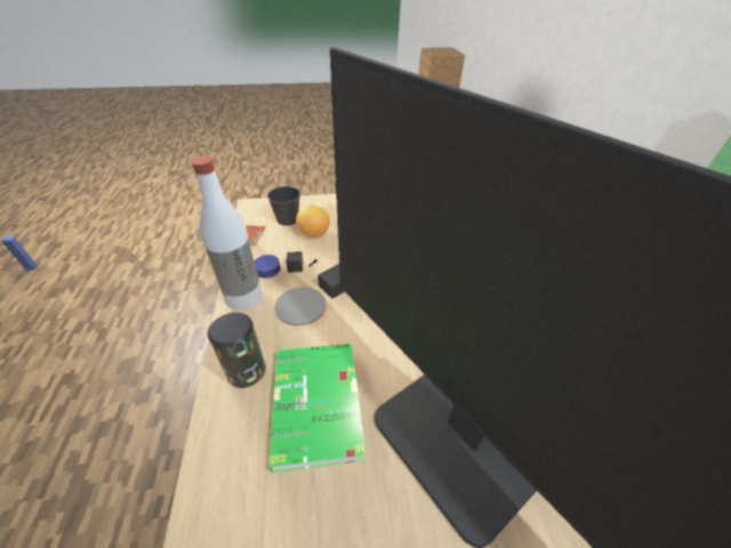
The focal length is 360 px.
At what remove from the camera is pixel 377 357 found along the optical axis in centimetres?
64.1

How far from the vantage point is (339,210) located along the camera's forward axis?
535 millimetres

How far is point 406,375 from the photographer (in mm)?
616

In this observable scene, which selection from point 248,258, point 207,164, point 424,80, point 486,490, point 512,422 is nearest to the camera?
point 424,80

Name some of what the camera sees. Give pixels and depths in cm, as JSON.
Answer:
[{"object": "cylinder", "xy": [267, 266], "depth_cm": 78.5}, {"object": "monitor", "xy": [539, 309], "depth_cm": 30.7}, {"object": "bottle", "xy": [226, 241], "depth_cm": 60.5}, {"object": "book", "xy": [315, 409], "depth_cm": 54.5}]

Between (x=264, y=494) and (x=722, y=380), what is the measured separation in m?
0.50

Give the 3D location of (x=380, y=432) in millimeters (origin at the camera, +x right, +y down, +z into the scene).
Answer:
(23, 239, 537)

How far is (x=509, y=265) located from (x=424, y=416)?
332mm

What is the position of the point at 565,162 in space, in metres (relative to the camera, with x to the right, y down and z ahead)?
(0.136, -0.075, 0.241)

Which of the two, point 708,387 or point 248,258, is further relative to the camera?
point 248,258

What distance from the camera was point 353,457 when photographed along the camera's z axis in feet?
1.65

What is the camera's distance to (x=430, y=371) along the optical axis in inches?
19.94

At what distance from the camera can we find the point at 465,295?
14.90 inches

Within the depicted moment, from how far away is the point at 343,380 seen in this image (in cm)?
58.2

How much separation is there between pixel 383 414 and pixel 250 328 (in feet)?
0.80

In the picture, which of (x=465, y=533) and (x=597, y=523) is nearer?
(x=597, y=523)

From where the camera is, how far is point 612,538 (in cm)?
34.5

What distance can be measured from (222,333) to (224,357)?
0.04 m
